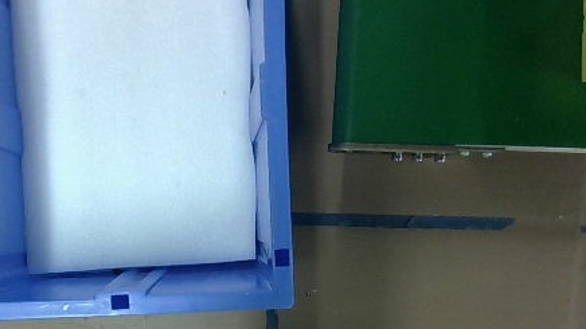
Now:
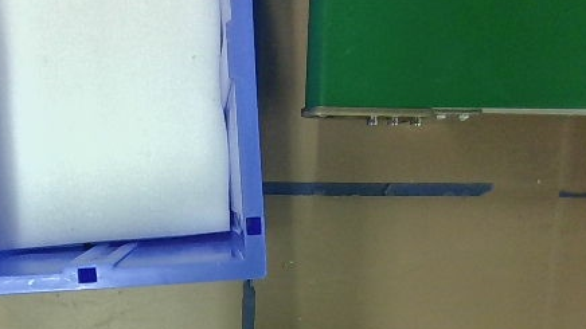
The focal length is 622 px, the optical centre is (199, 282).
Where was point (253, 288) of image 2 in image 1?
[276, 316]
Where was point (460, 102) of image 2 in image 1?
[483, 140]
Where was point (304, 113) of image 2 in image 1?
[331, 148]
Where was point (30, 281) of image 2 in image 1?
[65, 306]
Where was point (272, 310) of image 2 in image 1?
out of view
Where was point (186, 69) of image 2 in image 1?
[216, 103]
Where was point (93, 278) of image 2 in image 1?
[125, 305]
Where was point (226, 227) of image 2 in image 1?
[251, 256]
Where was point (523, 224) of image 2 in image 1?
[545, 259]
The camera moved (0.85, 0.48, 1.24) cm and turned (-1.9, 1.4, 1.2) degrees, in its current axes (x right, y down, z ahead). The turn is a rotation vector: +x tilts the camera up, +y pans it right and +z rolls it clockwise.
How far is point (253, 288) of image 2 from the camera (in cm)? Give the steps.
Match in image 1: (276, 316)
Lens distortion: small
Without the rotation = (276, 316) rotated by (1.9, -1.4, -1.2) degrees = (261, 294)
Parallax in x = 261 − 253 = 8 px, too small to triangulate
Estimated depth ≈ 49.3 cm
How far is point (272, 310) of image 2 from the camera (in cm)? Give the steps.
Match in image 1: out of view, so can't triangulate
Estimated depth ≈ 49.6 cm
